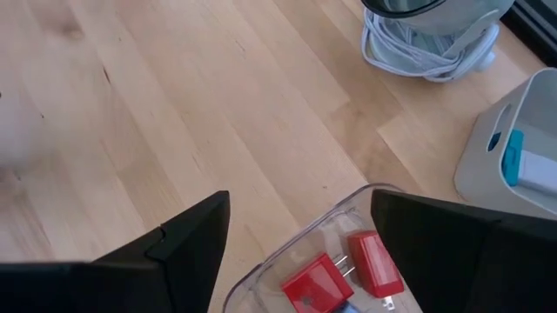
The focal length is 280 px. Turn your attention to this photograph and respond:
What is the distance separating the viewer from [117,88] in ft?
1.15

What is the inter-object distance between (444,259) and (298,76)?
1.038 feet

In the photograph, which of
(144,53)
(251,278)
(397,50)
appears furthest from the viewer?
(144,53)

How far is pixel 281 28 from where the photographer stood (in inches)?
14.80

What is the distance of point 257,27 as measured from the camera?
37.6cm

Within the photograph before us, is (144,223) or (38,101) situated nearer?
(144,223)

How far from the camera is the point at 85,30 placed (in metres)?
0.37

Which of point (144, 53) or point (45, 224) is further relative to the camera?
point (144, 53)

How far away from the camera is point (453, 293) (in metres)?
0.07

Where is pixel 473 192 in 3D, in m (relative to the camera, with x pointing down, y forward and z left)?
(0.038, 0.294, -0.205)

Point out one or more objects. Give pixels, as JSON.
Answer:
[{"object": "clear bin", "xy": [287, 252]}]

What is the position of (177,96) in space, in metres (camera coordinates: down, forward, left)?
(-0.073, 0.349, 0.124)

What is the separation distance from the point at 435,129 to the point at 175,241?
35.4 cm

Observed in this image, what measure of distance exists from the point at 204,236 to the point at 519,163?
0.35 m

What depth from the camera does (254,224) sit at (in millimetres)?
312

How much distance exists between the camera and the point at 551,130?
33.2cm

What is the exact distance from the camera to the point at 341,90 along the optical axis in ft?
1.16

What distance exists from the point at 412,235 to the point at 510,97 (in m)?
0.30
